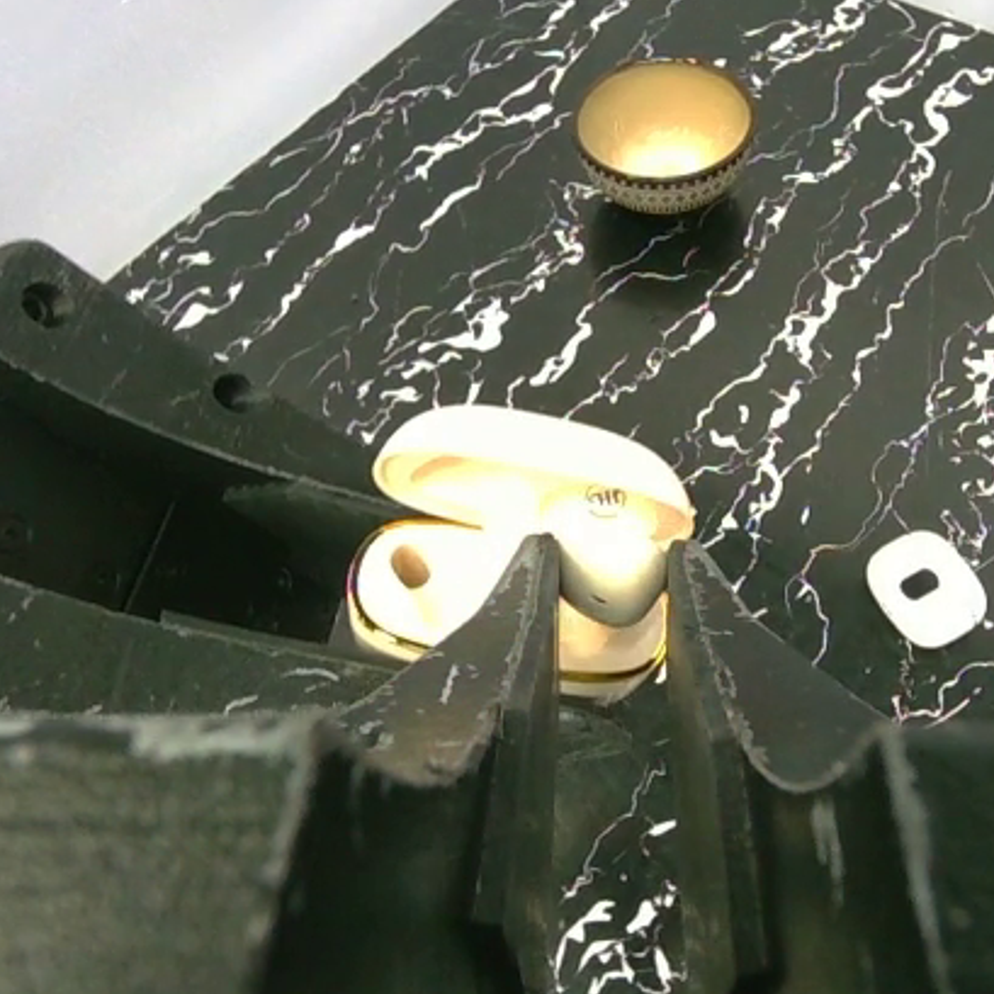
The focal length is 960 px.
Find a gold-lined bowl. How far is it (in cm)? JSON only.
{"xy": [662, 125], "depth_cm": 59.8}
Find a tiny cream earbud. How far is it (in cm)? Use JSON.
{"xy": [608, 555], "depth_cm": 14.3}
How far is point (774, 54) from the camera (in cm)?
68.7
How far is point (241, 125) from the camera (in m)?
0.67
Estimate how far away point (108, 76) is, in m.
0.59
